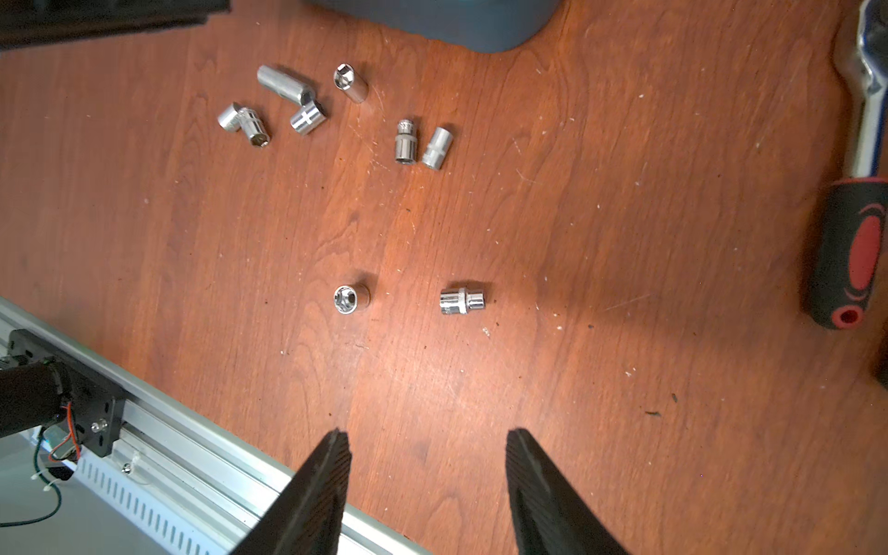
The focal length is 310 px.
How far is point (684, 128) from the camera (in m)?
0.175
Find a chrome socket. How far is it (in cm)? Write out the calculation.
Position in the image: (460, 299)
Endpoints: (439, 303), (483, 298)
Size in pixels = √((483 - 439)² + (303 - 298)²) = 44 px
Actual size ≈ 2.9 cm
Distance from the camera = focal length × actual size / size in pixels = 310 × 2.9 / 44 = 20.4 cm
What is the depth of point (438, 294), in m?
0.221
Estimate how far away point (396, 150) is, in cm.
21.4
